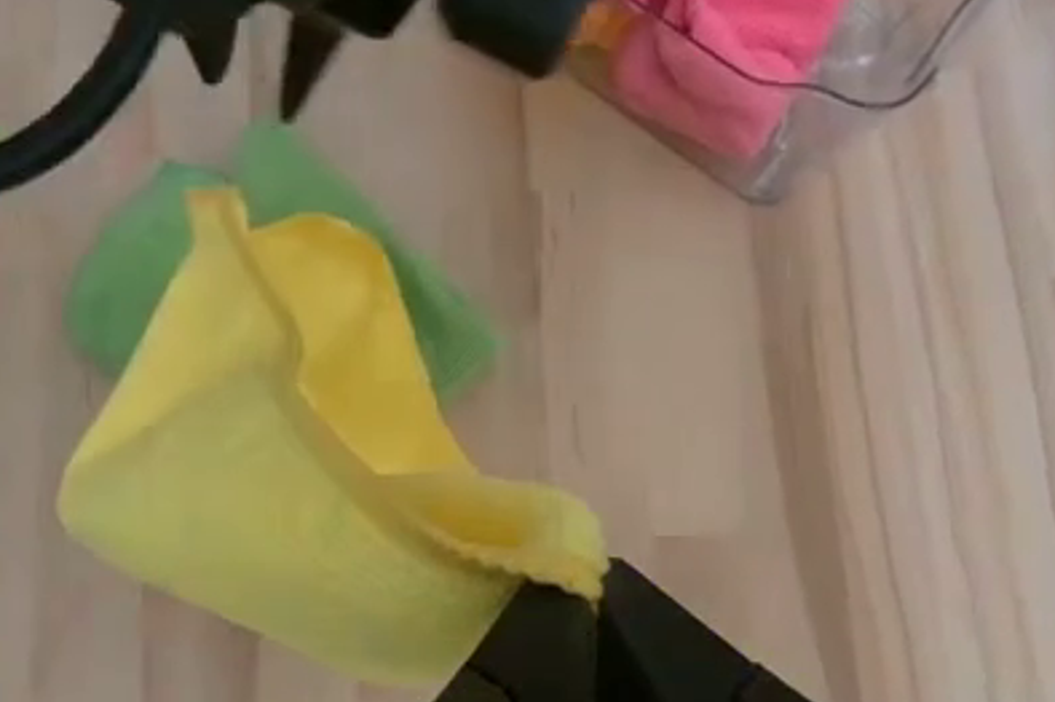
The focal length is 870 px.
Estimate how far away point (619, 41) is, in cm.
43.0
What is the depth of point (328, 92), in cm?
43.8
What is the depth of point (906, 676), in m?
0.409
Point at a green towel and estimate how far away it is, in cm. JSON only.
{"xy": [127, 271], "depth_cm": 38.1}
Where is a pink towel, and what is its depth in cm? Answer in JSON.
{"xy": [756, 4], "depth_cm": 41.8}
